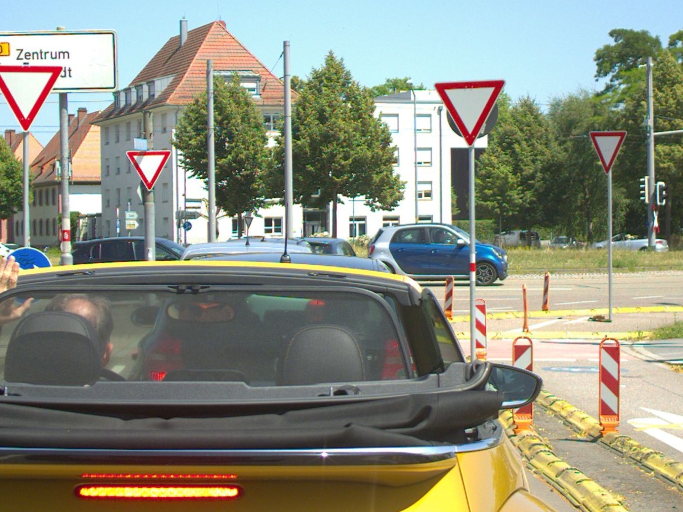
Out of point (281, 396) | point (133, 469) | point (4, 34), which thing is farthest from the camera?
point (4, 34)

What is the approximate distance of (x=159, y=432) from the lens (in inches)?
148

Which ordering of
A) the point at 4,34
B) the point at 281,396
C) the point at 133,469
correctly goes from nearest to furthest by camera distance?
the point at 133,469 → the point at 281,396 → the point at 4,34

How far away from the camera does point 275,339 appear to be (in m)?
4.65

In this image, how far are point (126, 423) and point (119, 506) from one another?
1.29 ft

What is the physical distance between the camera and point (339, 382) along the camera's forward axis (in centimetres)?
466

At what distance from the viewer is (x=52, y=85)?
69.6 ft

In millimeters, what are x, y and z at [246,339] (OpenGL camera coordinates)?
(-229, -201, -4659)

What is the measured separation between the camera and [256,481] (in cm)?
348

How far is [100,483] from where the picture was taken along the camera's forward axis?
3498 millimetres

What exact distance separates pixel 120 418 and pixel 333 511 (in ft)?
1.83

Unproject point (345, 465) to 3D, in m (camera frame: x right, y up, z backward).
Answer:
(0.01, -0.39, -3.64)

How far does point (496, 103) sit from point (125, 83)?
242 inches

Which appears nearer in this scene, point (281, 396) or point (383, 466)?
point (383, 466)

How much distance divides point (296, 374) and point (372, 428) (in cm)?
90

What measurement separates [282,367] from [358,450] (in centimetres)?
104

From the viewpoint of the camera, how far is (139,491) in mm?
3490

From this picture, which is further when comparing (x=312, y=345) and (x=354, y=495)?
(x=312, y=345)

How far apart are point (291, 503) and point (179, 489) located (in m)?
0.22

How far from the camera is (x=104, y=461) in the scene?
3.63 metres

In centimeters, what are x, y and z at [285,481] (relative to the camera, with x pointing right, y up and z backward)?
(-10, -41, -353)

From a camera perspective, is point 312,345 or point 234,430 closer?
point 234,430

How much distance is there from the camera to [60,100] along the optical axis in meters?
21.3
